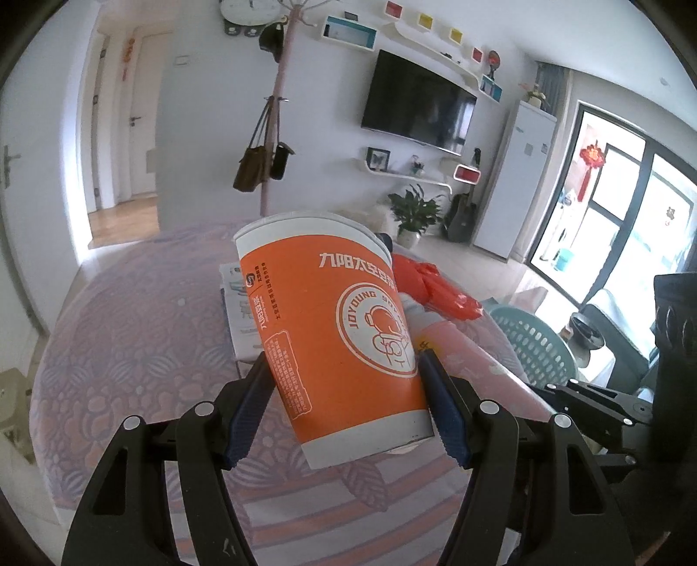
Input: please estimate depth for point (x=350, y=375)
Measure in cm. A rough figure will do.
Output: 9
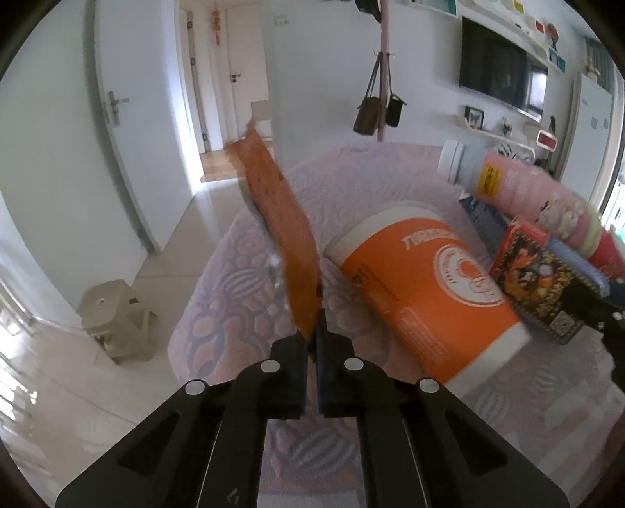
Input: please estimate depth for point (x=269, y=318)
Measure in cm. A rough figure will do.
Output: 15
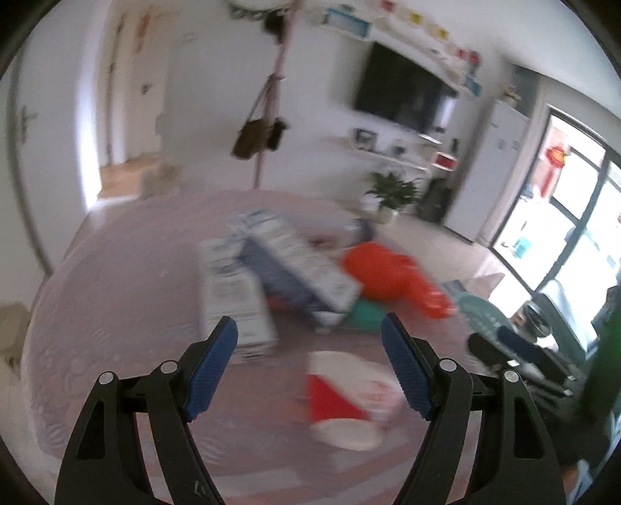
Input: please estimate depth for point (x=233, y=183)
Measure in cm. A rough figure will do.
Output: 163
